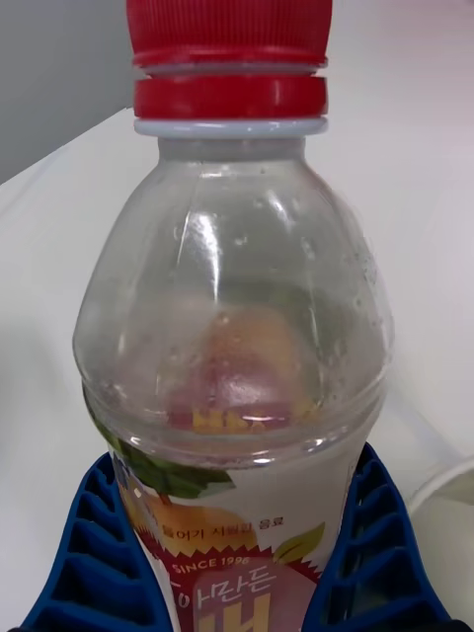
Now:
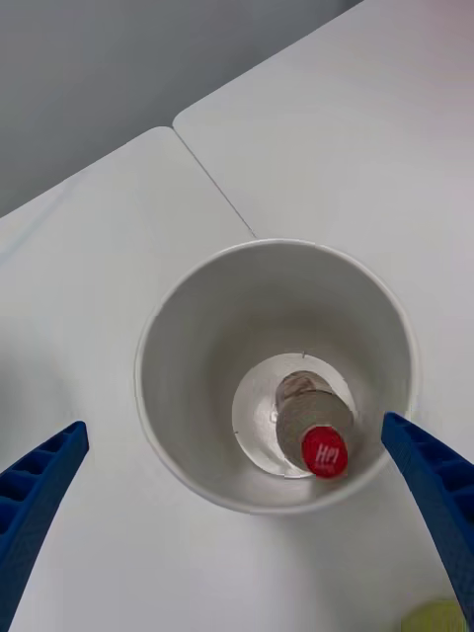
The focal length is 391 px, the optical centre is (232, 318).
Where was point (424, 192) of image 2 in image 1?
[377, 149]
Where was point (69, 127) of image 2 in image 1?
[37, 114]
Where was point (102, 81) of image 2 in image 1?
[67, 67]
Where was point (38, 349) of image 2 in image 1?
[16, 320]
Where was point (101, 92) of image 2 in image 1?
[66, 78]
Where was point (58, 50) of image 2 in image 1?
[22, 35]
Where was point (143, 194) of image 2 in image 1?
[113, 169]
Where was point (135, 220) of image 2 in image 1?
[107, 194]
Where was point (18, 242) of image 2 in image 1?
out of view
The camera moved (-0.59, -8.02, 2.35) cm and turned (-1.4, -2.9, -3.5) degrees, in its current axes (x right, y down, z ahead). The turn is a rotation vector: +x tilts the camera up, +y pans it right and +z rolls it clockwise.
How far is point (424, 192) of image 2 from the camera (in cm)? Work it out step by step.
In image 1: (377, 149)
Lens distortion: small
Corrected for the turn = (377, 149) rotated by (1.4, 2.9, 3.5) degrees = (412, 144)
Parallax in y = 144 - 192 = -48 px
Pixels from centre = 144 - 318 = -174 px
Depth = (focal length * move down - pixels from centre * move ahead) / parallax = (391 * (-8.02) - (-174) * 2.35) / (-48) = (-3135.82 - (-408.9)) / (-48) = -2726.92 / (-48) = 56.8 cm
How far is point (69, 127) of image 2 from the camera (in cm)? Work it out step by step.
In image 1: (37, 114)
Lens distortion: too large to triangulate
Estimated depth ~ 78.3 cm
